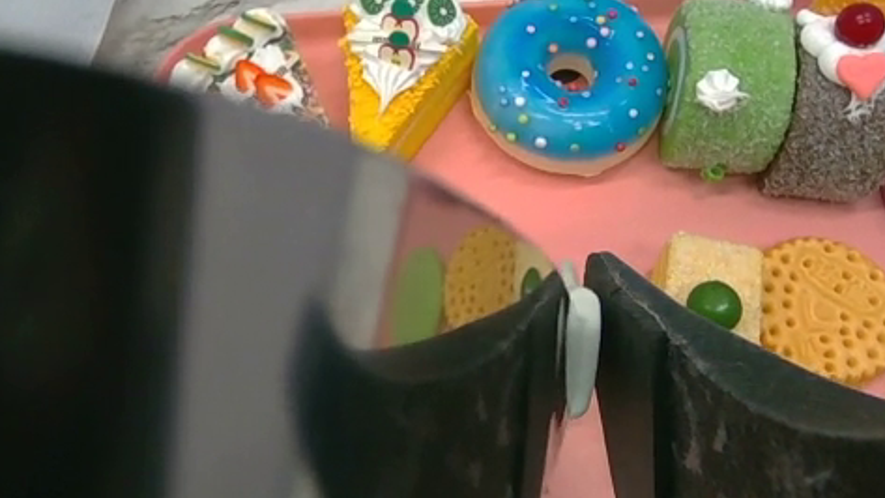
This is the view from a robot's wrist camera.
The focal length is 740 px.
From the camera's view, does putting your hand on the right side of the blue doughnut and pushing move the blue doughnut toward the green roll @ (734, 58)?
no
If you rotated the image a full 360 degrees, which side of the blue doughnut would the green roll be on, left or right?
right
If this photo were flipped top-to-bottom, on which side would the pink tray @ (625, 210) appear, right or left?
right
